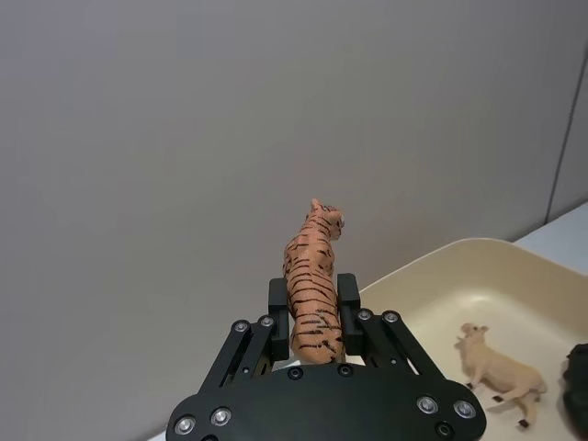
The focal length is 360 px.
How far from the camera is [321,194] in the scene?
0.32 m

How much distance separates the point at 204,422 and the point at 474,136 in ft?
1.31

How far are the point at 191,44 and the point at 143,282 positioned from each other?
171 millimetres

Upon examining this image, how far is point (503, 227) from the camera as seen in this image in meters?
0.51

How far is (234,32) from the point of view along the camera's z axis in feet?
0.77

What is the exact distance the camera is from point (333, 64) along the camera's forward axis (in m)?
0.28

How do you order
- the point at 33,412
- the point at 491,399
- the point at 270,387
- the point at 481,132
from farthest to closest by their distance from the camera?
the point at 481,132 → the point at 491,399 → the point at 33,412 → the point at 270,387

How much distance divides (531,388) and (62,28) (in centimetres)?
45.0

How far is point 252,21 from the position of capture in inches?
9.32

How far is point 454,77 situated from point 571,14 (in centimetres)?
19.4

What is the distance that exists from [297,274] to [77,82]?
17.0 centimetres

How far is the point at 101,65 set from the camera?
0.21m

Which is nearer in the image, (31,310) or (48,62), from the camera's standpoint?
(48,62)

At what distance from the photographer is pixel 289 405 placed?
0.352 ft

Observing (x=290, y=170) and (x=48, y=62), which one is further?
(x=290, y=170)

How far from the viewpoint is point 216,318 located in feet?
1.04

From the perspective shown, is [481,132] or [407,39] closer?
[407,39]

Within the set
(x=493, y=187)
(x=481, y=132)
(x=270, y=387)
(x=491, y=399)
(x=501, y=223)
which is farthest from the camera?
(x=501, y=223)

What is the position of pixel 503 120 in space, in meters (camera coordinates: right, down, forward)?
(0.242, -0.117, 0.412)

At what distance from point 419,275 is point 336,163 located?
0.16 m

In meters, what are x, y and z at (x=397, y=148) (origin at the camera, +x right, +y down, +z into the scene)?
(0.099, -0.071, 0.345)

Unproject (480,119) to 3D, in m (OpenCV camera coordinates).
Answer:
(0.204, -0.111, 0.390)

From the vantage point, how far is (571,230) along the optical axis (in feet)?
1.85
